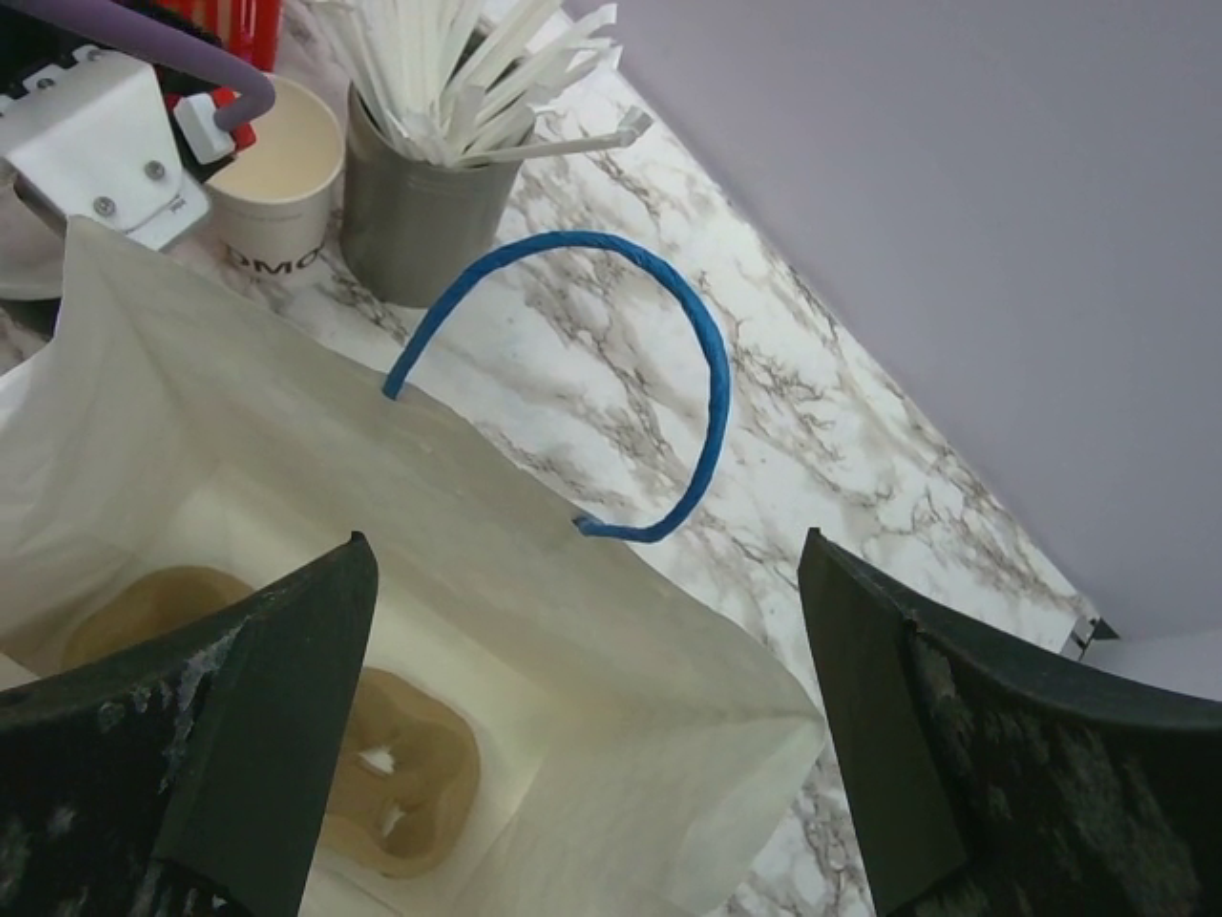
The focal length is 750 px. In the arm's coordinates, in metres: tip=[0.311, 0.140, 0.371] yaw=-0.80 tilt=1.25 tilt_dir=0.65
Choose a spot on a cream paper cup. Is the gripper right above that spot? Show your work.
Cream paper cup: pixel (273, 195)
Spot straight below the gripper: (407, 680)
Offset right in the picture: about -0.105 m
Offset up in the picture: about 0.251 m
Picture right, in the arm's axes = (cos(yaw), sin(yaw)) = (cos(-0.80), sin(-0.80)) = (0.697, -0.717)
Picture up, in the arm's axes = (-sin(yaw), cos(yaw)) = (0.717, 0.697)
Move = offset right * picture right + offset up * picture up = -0.105 * (0.697, -0.717) + 0.251 * (0.717, 0.697) = (0.107, 0.250) m
Goal = tip + move = (0.311, 0.140) + (0.107, 0.250) = (0.418, 0.390) m
Distance to move = sqrt(0.107^2 + 0.250^2) = 0.272 m
Lined up (within 0.02 m)? 0.272 >= 0.02, so no
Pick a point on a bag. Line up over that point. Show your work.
Bag: pixel (604, 682)
Spot straight below the gripper: (407, 680)
Offset right in the picture: about 0.086 m
Offset up in the picture: about -0.007 m
Picture right, in the arm's axes = (cos(yaw), sin(yaw)) = (cos(-0.80), sin(-0.80)) = (0.697, -0.717)
Picture up, in the arm's axes = (-sin(yaw), cos(yaw)) = (0.717, 0.697)
Move = offset right * picture right + offset up * picture up = 0.086 * (0.697, -0.717) + (-0.007) * (0.717, 0.697) = (0.055, -0.067) m
Goal = tip + move = (0.311, 0.140) + (0.055, -0.067) = (0.366, 0.073) m
Distance to move = sqrt(0.055^2 + (-0.067)^2) = 0.087 m
Lined up before the move (within 0.02 m)? 0.087 >= 0.02, so no
